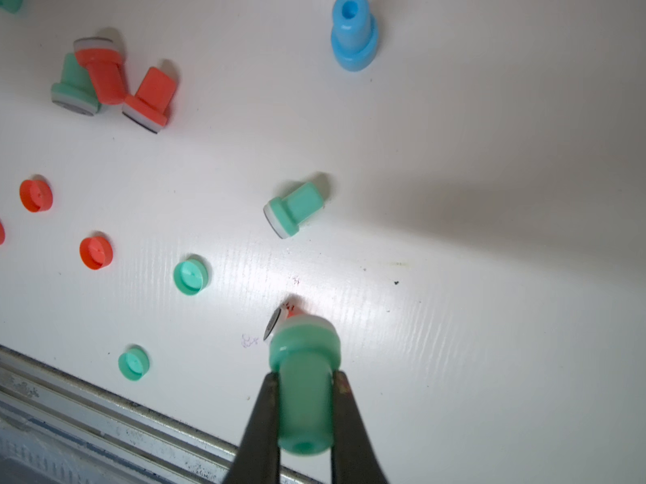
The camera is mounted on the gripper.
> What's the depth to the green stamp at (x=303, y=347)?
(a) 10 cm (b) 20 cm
(a) 10 cm
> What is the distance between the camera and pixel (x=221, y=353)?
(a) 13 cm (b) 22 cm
(b) 22 cm
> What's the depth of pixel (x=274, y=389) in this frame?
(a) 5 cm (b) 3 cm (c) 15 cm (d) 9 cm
(d) 9 cm
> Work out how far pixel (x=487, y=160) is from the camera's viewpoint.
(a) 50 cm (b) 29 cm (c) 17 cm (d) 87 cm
(c) 17 cm
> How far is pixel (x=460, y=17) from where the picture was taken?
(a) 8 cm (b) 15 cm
(b) 15 cm
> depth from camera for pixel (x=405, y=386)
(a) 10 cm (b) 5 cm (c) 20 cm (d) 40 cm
(c) 20 cm
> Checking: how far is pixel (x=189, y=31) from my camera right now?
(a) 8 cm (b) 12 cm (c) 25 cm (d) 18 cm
(d) 18 cm
